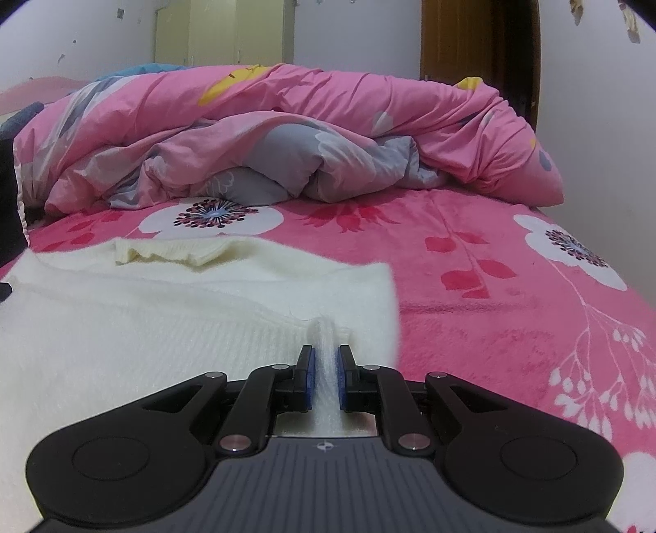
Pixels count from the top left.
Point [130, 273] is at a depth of 0.268 meters.
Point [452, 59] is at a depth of 1.666 meters.
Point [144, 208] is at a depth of 0.493 meters.
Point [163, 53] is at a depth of 1.579 meters.
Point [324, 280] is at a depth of 0.215 meters.
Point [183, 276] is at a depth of 0.264 meters.
